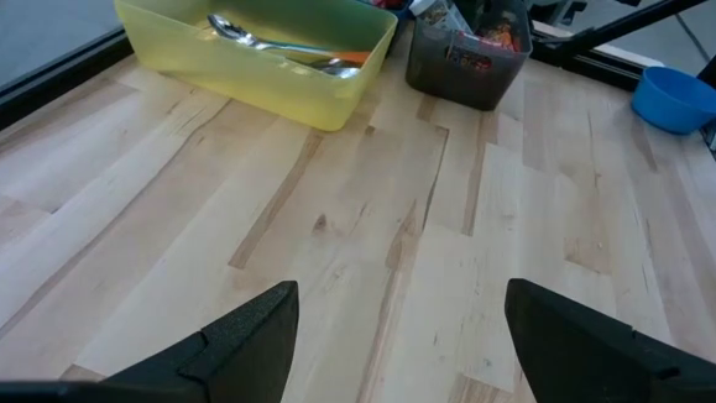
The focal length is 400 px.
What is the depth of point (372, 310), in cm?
29.0
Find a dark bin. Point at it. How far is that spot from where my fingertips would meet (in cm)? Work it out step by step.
Where the fingertips would meet: pixel (405, 296), depth ≈ 11.0 cm
Dark bin: pixel (465, 68), depth ≈ 46.8 cm
Ahead = object depth − fingertip depth = 46.8 − 11.0 = 35.8 cm
Right of the fingertips ≈ 10.4 cm
Down from the fingertips ≈ -20.4 cm
Straight-line distance = √(ahead² + right² + down²) = √(35.8² + 10.4² + (-20.4)²) = 42.5 cm
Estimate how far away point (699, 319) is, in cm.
34.4
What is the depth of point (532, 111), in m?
0.527
